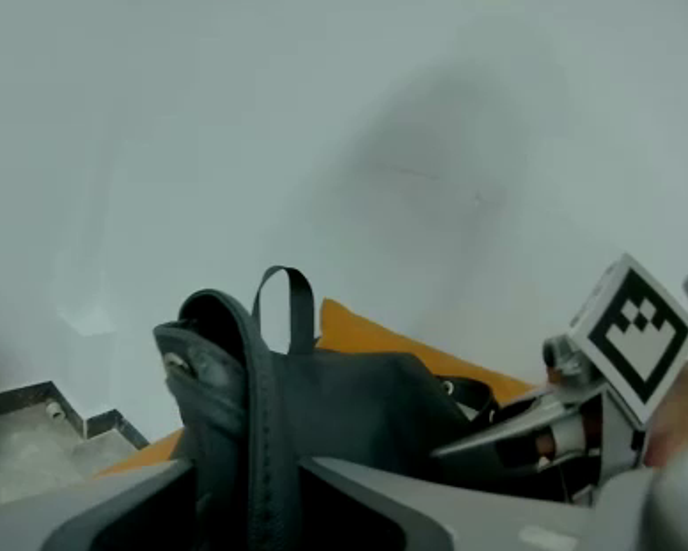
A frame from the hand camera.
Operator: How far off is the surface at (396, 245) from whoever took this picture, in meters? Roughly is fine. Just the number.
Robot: 0.47
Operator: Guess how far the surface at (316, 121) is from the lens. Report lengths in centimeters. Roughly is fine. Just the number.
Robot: 51
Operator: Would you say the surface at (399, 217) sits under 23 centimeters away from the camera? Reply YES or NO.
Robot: NO
